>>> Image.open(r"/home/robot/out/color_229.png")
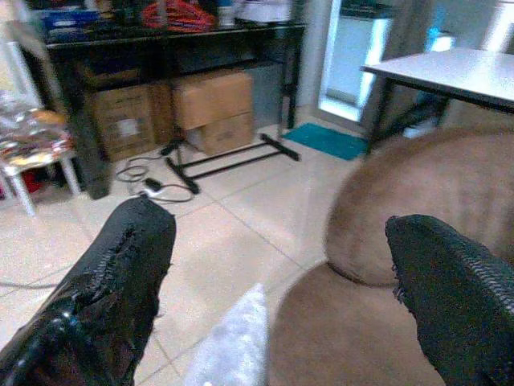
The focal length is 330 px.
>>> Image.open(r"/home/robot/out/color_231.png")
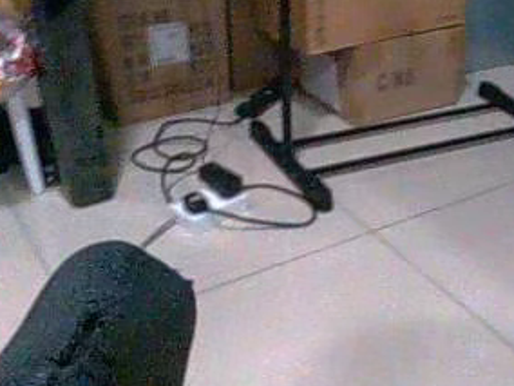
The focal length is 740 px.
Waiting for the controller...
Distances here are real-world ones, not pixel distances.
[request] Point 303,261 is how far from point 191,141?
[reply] Approximately 49.7 centimetres.
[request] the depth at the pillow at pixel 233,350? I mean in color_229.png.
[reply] 57.9 centimetres.
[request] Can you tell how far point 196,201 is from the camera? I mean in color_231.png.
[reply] It's about 138.0 centimetres away.
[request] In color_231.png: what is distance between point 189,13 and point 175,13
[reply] Just about 3.3 centimetres.
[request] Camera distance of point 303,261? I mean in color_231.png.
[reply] Somewhere near 129.9 centimetres.
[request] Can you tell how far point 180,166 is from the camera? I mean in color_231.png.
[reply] About 159.6 centimetres.
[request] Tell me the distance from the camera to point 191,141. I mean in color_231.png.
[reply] 167.8 centimetres.
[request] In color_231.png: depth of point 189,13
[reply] About 169.5 centimetres.
